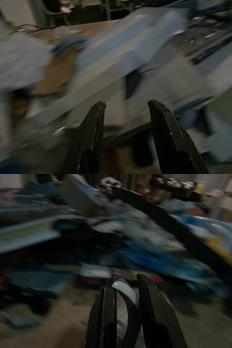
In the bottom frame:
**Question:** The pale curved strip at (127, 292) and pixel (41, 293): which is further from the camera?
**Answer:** pixel (41, 293)

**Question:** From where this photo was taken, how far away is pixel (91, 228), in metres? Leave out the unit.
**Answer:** 0.218

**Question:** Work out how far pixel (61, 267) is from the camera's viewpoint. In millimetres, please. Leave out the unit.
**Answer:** 216

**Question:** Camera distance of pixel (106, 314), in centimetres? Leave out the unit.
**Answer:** 6.8

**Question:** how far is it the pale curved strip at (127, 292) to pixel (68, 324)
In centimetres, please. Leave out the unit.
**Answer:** 10.8

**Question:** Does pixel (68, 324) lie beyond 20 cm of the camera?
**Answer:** no

